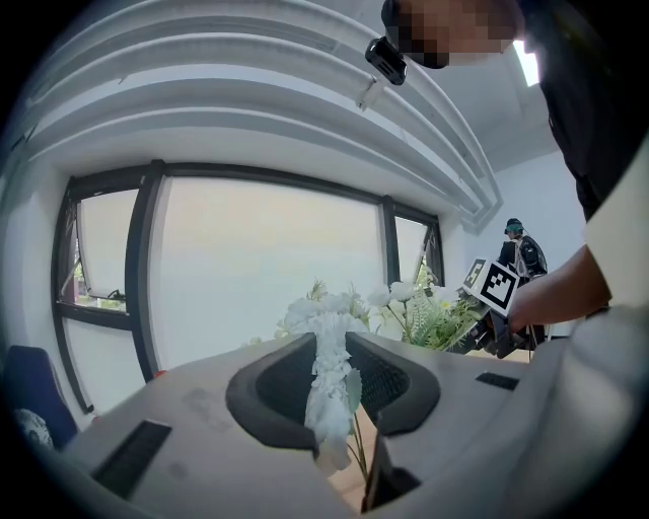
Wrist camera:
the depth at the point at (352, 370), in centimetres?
9.4

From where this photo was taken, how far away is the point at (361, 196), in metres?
0.919

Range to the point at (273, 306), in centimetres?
73.0

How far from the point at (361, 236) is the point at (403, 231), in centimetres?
48.1

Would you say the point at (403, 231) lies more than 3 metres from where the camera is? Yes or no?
No.

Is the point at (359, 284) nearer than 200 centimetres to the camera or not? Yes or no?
Yes.

